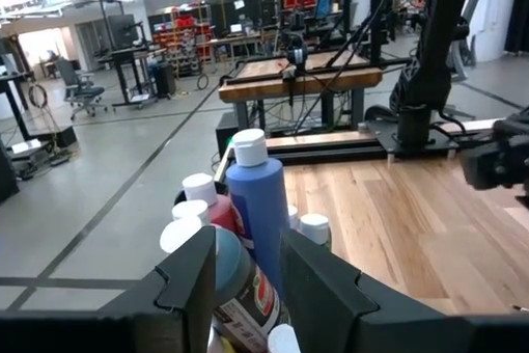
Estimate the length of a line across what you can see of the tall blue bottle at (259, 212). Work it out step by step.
Physical size ≈ 4.5 cm
Opposite edges: (235, 215), (287, 209)
Size in the image = sqrt((287 - 235)^2 + (215 - 209)^2) = 52 px
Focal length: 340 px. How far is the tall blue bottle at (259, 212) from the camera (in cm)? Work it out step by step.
Distance = focal length * physical size / size in the image = 340 * 4.5 / 52 = 29.4 cm
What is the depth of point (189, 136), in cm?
400.0
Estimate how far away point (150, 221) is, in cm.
236.0
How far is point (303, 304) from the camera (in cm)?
9.0
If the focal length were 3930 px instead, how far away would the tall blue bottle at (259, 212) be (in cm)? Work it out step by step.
Distance = focal length * physical size / size in the image = 3930 * 4.5 / 52 = 340.1 cm
